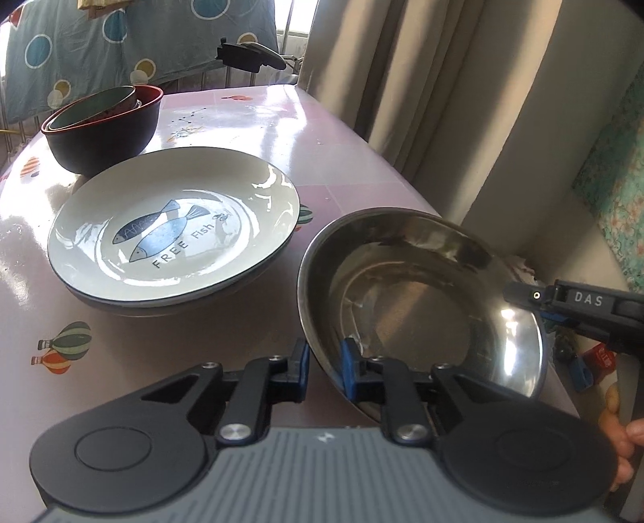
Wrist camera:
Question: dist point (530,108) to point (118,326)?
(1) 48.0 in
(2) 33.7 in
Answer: 2

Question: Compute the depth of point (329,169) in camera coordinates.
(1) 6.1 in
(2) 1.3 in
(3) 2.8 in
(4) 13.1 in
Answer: 4

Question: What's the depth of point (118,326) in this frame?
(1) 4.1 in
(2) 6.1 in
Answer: 2

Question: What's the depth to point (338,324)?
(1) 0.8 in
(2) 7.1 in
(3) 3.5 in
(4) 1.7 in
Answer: 2

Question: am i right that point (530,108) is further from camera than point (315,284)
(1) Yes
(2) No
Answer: 1

